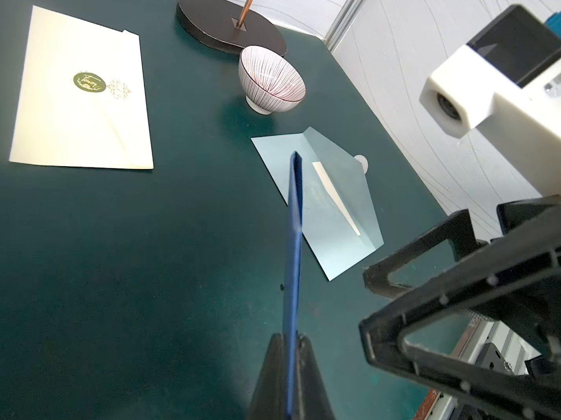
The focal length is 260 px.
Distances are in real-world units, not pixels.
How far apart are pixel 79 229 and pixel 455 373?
0.273m

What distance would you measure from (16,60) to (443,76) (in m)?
0.390

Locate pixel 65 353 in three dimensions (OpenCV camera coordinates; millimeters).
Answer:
(-149, 93, 192)

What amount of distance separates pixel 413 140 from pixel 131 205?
0.620 m

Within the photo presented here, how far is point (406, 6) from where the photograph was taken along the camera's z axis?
0.590 metres

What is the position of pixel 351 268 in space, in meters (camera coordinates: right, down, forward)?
(0.096, 0.073, 0.358)

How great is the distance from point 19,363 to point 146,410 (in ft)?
0.279

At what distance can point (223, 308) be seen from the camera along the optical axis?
25.5 centimetres

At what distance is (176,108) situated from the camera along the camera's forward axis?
1.141 ft

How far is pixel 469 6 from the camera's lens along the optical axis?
502mm

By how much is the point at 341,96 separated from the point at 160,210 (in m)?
0.492

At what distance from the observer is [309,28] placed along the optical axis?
68.9 centimetres

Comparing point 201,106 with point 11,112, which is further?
point 201,106

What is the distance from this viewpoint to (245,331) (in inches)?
10.03

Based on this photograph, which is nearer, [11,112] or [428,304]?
[428,304]

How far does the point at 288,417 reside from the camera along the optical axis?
0.217ft

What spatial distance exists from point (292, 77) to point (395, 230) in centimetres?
30.0

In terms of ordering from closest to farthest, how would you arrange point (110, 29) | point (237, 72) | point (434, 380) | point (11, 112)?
point (434, 380), point (11, 112), point (110, 29), point (237, 72)

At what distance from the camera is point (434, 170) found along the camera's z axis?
0.608 m

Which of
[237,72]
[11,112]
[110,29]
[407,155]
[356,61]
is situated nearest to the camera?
[11,112]

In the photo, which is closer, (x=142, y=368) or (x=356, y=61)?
(x=142, y=368)

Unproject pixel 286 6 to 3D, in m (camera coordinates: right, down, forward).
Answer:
(0.015, -0.454, 0.615)

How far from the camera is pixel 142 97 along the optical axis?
330 millimetres
